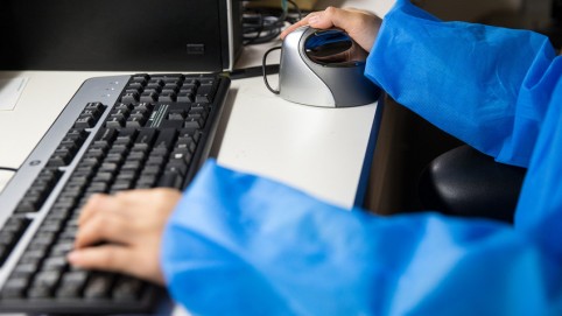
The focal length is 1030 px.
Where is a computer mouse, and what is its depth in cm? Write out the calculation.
Pixel: (323, 70)
Opposite edges: (281, 50), (378, 95)
Size in pixels = sqrt((378 - 281)^2 + (95 - 50)^2) = 107 px
Actual size ≈ 11.5 cm
Distance = focal length * actual size / size in pixels = 1030 * 11.5 / 107 = 110.7 cm
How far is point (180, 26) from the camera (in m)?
1.187
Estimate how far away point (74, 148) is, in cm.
96.9
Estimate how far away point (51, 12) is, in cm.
118.1
